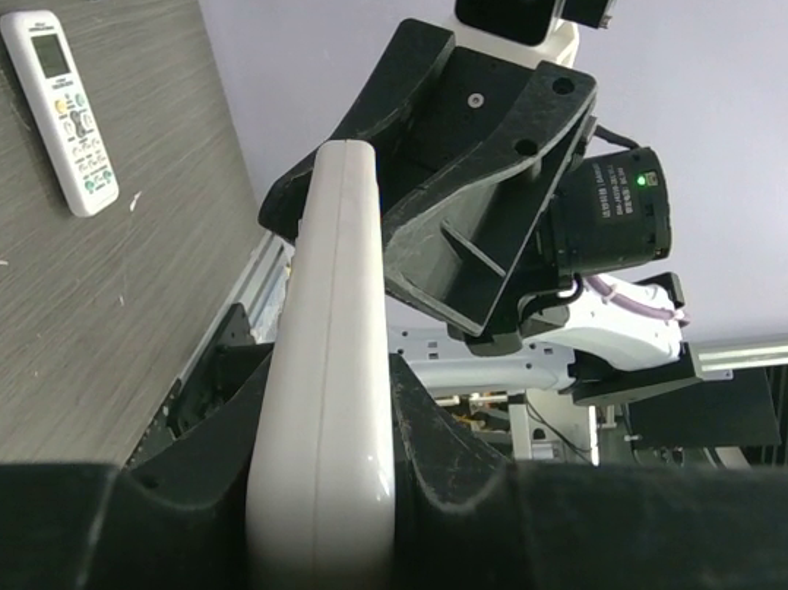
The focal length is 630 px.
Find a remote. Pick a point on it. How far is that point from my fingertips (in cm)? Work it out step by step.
Where the fingertips would meet: at (328, 355), depth ≈ 14.9 cm
Remote: at (38, 48), depth ≈ 39.5 cm
Forward = object depth - fingertip depth = 39.5 - 14.9 = 24.6 cm
Right of the fingertips ≈ -18.8 cm
Down from the fingertips ≈ -16.3 cm
Straight-line distance = √(forward² + right² + down²) = √(24.6² + (-18.8)² + (-16.3)²) = 35.0 cm
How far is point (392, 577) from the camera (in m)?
0.072
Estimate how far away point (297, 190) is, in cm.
17.4
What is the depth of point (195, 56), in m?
0.691
